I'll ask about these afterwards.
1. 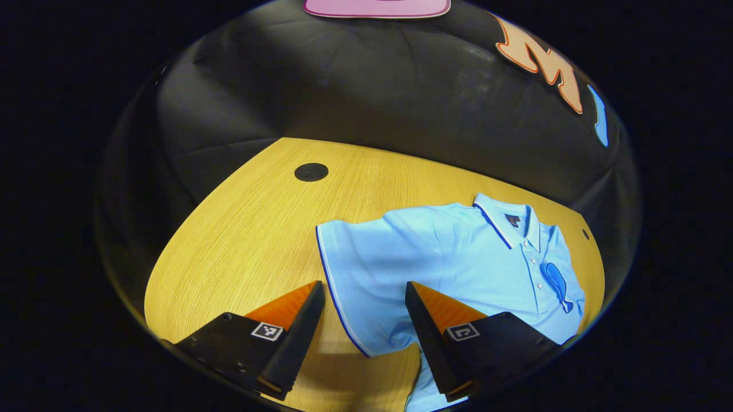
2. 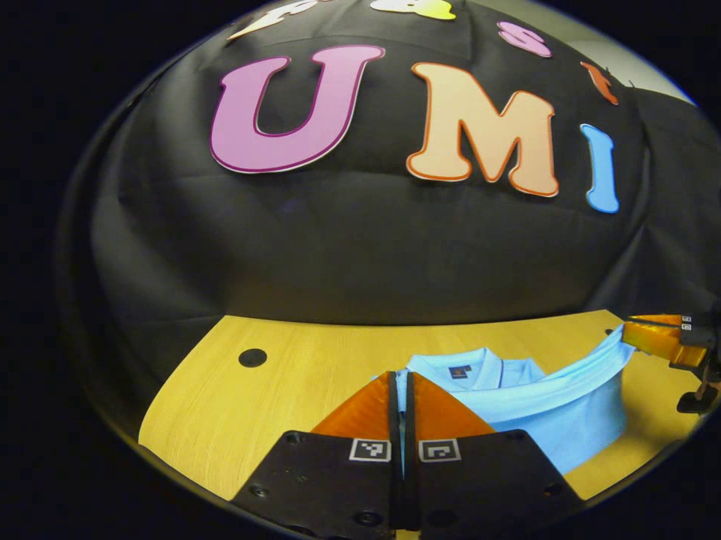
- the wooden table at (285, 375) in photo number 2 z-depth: 12.4 inches
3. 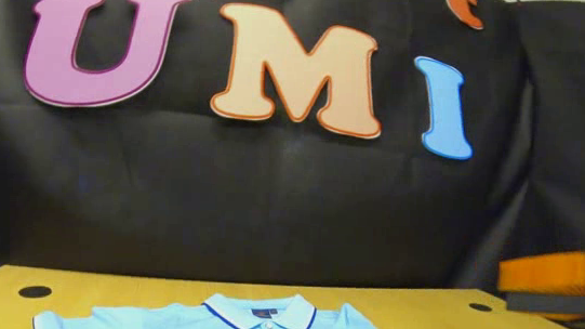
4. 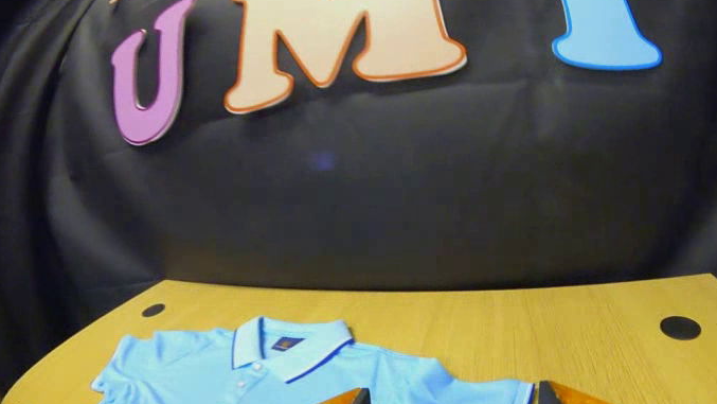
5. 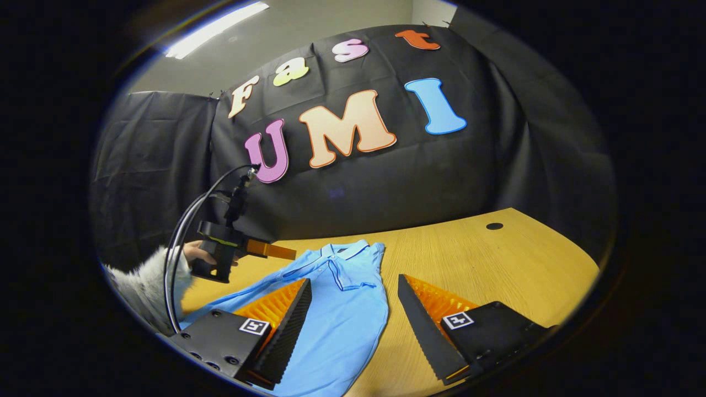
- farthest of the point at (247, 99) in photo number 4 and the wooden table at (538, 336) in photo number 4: the point at (247, 99) in photo number 4
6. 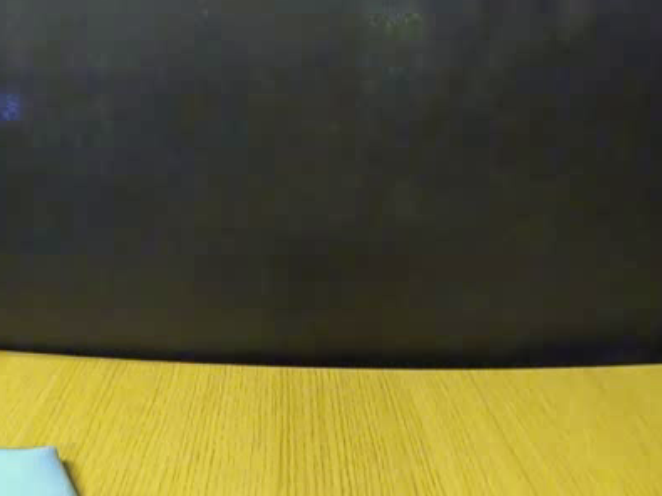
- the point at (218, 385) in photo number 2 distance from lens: 10.9 inches
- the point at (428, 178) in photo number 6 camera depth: 11.9 inches
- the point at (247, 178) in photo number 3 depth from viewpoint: 23.1 inches
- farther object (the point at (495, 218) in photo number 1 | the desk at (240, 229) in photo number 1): the point at (495, 218) in photo number 1
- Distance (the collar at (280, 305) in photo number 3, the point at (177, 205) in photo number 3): 10.0 inches
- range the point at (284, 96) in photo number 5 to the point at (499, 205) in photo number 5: 44.9 inches
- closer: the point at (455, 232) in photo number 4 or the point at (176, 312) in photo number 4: the point at (455, 232) in photo number 4
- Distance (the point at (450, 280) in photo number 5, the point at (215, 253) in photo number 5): 17.2 inches
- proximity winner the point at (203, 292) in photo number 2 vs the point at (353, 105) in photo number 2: the point at (353, 105) in photo number 2
